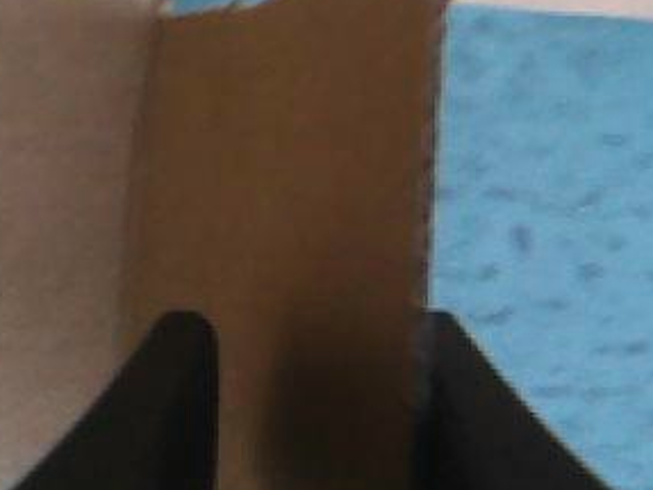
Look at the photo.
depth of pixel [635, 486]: 9.3 inches
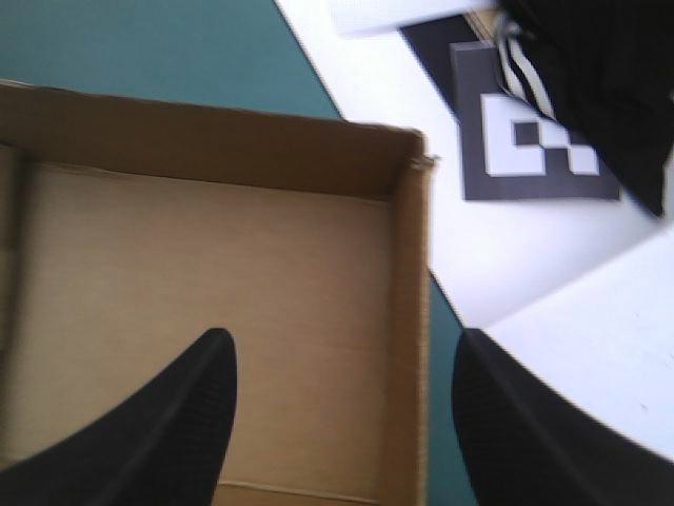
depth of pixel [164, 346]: 12.4 inches
